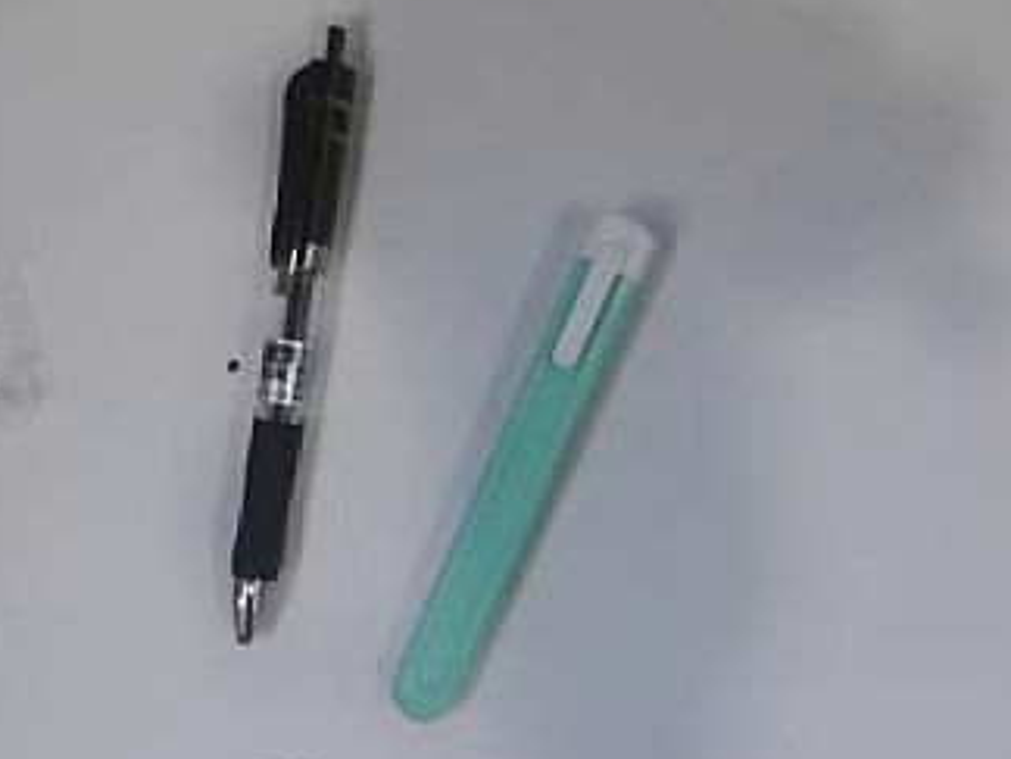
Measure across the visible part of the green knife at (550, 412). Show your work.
Physical size ≈ 12.8 cm
Opposite edges: (416, 720), (634, 222)
Size in the image = sqrt((634 - 416)^2 + (720 - 222)^2) = 544 px
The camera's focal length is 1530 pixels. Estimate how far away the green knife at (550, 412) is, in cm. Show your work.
Distance from the camera = focal length * physical size / size in the image = 1530 * 12.8 / 544 = 36.0 cm
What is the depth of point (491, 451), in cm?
36.7
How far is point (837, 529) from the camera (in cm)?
35.7
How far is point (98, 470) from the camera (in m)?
0.379
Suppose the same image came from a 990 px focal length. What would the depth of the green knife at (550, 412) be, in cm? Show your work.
Distance from the camera = focal length * physical size / size in the image = 990 * 12.8 / 544 = 23.3 cm
